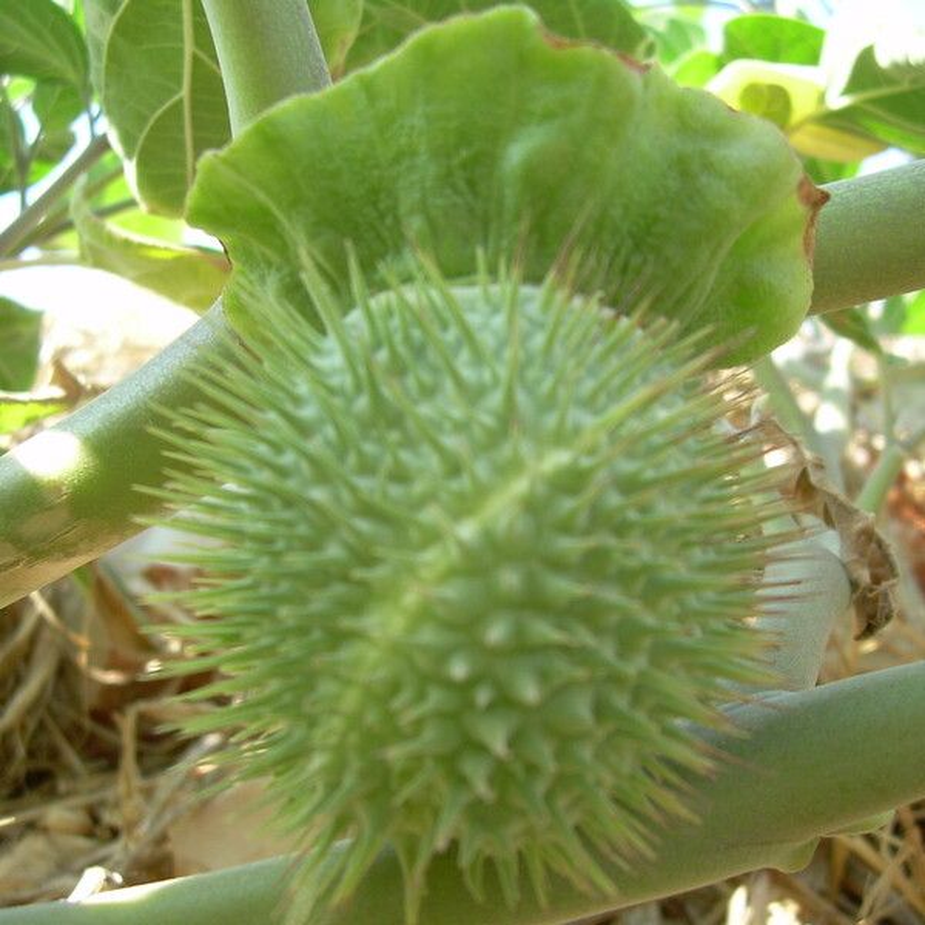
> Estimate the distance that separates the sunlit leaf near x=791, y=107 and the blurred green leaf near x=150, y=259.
0.114m
